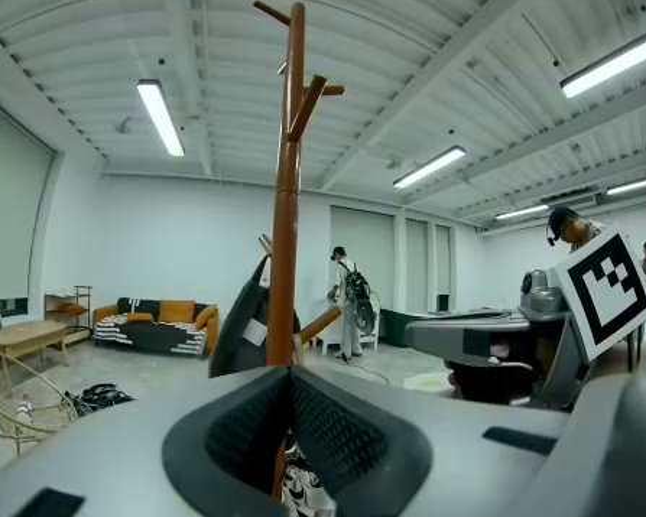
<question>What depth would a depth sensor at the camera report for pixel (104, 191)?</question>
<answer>3.19 metres</answer>
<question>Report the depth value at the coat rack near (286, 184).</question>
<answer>0.35 metres</answer>
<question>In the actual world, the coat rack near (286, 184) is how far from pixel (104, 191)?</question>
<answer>5.51 metres</answer>
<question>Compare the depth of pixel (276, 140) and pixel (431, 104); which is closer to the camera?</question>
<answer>Pixel (431, 104)</answer>
